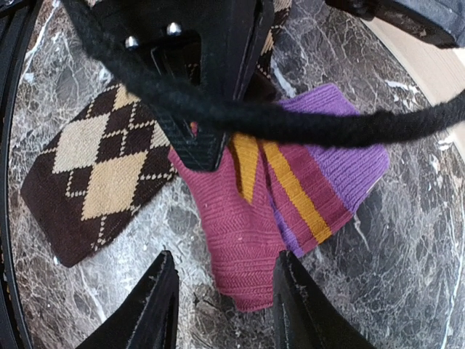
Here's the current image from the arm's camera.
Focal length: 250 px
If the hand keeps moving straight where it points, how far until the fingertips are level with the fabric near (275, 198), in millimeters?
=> The fabric near (275, 198): 52 millimeters.
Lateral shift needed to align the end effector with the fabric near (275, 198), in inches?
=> 1.0 inches to the right or so.
